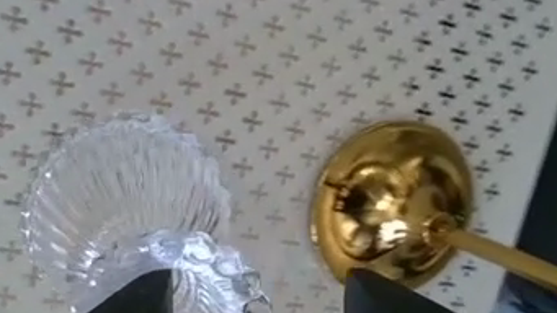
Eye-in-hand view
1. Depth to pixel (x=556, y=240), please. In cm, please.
Approximately 56.1 cm
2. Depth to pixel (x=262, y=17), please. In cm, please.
Approximately 18.2 cm
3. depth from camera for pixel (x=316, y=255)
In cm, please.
Approximately 20.1 cm
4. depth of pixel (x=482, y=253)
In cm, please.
Approximately 15.9 cm
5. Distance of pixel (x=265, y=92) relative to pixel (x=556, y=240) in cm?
Approximately 48.1 cm
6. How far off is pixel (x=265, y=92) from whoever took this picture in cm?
Approximately 18.6 cm
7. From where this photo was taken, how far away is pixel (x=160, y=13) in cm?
Approximately 17.0 cm
